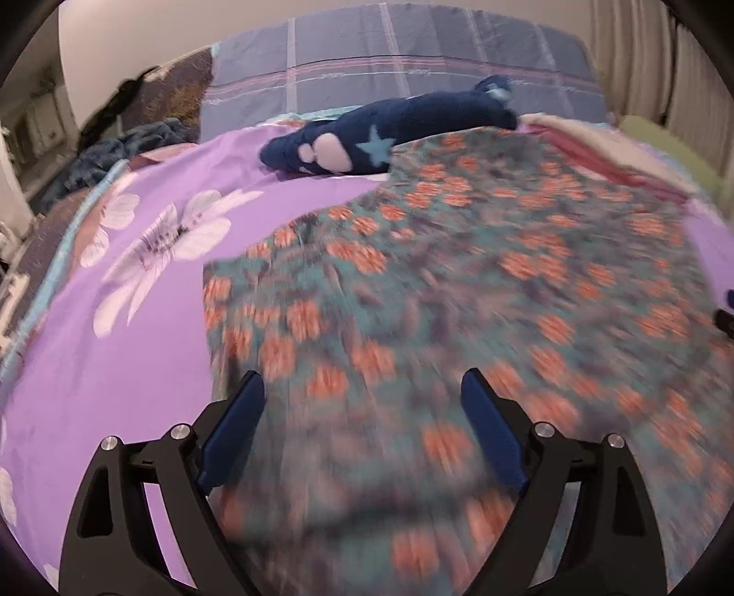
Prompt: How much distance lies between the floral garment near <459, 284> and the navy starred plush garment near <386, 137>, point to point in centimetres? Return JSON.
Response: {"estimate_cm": 22.6}

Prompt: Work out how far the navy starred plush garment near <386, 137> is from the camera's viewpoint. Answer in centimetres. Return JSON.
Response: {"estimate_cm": 28.9}

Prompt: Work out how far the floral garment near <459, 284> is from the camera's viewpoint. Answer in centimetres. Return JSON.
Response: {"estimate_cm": 15.3}

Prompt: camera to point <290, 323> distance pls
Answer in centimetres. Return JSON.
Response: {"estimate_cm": 14.5}

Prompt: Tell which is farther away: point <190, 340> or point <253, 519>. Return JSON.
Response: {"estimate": "point <190, 340>"}

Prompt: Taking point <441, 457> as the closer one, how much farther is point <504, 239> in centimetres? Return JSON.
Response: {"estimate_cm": 7.8}

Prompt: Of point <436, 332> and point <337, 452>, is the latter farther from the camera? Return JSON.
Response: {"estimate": false}

